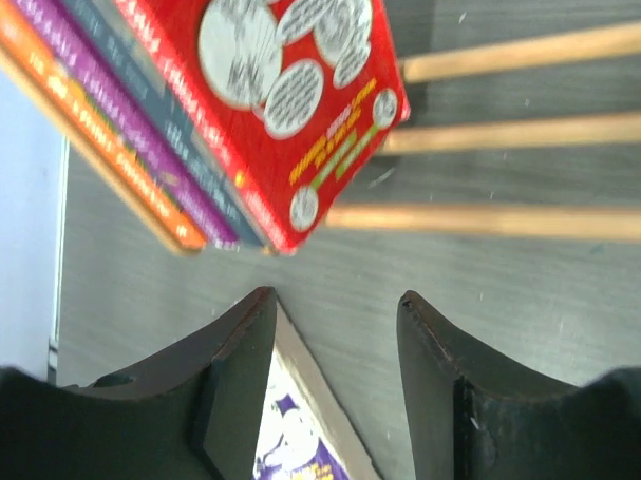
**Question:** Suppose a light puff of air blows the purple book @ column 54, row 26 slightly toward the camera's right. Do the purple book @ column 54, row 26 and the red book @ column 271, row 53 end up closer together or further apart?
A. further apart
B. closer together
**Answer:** B. closer together

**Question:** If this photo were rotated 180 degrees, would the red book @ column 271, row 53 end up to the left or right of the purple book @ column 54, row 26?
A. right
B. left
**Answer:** B. left

